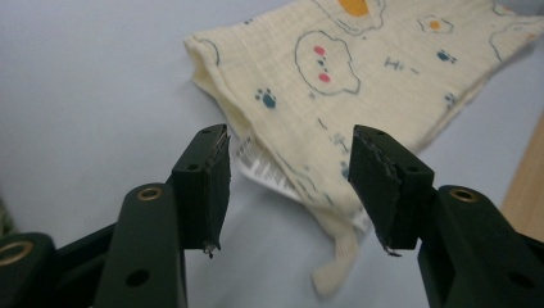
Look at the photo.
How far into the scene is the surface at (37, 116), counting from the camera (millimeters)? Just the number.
155
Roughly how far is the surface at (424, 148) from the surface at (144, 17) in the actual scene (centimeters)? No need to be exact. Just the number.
22
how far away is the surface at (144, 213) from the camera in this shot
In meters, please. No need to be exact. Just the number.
0.07
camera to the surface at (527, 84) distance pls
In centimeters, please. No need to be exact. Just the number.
22
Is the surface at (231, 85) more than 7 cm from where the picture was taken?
yes
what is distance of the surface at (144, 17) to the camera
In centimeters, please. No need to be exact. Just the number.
22
